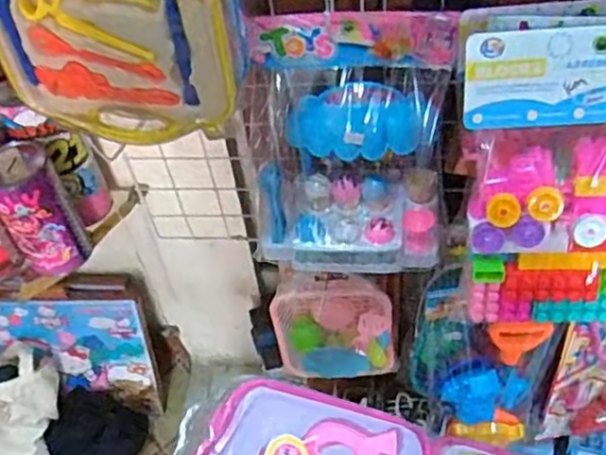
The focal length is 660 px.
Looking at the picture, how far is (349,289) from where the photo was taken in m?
0.960

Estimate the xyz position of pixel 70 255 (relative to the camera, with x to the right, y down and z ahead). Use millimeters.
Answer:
(-377, 47, 1067)

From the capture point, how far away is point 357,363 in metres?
1.068

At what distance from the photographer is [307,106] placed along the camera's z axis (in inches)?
28.85

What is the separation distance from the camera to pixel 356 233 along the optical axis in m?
0.789

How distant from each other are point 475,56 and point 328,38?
0.193 metres

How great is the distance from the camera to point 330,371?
3.568 ft

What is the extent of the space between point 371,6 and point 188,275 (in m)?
0.929

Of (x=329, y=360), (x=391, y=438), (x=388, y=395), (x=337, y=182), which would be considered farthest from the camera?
(x=388, y=395)

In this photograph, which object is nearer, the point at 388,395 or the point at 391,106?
the point at 391,106

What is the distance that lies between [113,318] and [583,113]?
3.516ft

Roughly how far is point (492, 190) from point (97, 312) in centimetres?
100.3

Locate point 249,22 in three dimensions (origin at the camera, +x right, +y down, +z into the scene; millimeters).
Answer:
(-56, -213, 698)

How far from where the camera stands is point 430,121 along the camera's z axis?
0.719m

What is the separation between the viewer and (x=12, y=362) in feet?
4.631

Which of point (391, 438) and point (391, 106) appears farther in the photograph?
point (391, 106)

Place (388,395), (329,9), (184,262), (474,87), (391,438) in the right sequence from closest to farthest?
(391,438)
(474,87)
(329,9)
(388,395)
(184,262)

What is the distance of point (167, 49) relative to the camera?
57.0 cm

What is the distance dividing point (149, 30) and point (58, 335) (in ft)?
3.384

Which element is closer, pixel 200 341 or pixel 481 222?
pixel 481 222

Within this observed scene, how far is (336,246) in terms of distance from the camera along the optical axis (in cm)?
79.4

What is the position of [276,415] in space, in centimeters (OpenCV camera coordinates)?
(-1.7, 11.8, 40.6)

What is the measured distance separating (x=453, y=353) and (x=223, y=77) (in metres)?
0.548
